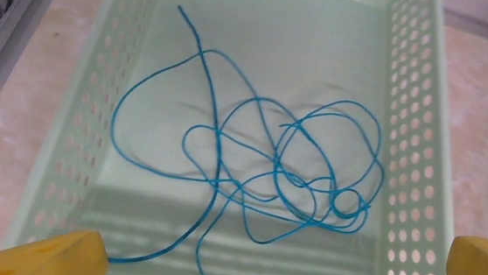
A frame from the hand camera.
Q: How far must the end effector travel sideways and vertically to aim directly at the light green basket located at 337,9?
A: 2.5 inches to the right; 0.9 inches up
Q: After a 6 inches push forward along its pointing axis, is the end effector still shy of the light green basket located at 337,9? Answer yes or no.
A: yes
